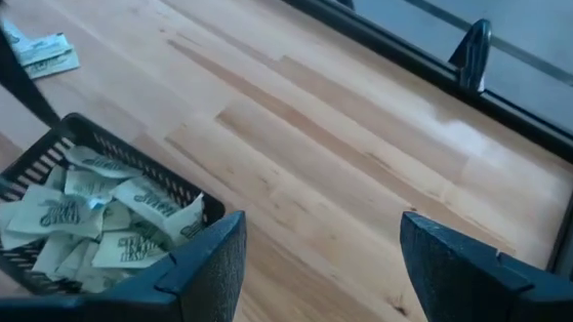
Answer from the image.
need distance the point at (363, 58) to the point at (157, 283)
I need it in inches. Answer in a sentence.
The distance from the point at (363, 58) to the point at (157, 283) is 14.5 in.

Give the 3D distance separating the point at (73, 283) and the point at (160, 218). I need it in inches. Answer in a sentence.
The segment joining the point at (73, 283) and the point at (160, 218) has a length of 3.1 in.

Of the two, the point at (363, 58) and the point at (157, 283), which is closest to the camera? Answer in a sentence.
The nearer to the camera, of the point at (363, 58) and the point at (157, 283), is the point at (157, 283).

Tell me the distance from the viewpoint to the point at (160, 218). I need it in inches. Answer in a sentence.
The z-distance from the camera to the point at (160, 218) is 9.4 in.

Nearer to camera: the point at (359, 103), or the point at (81, 310)? Answer in a sentence.
Of the two, the point at (359, 103) and the point at (81, 310), the one nearest the camera is the point at (81, 310).

What is the depth value of the point at (410, 251), in inches? Answer in a sentence.
Seen from the camera, the point at (410, 251) lies at a depth of 3.8 in.

What's the camera's distance to the point at (73, 283), in inches? Answer in a sentence.
The distance from the camera to the point at (73, 283) is 9.5 in.

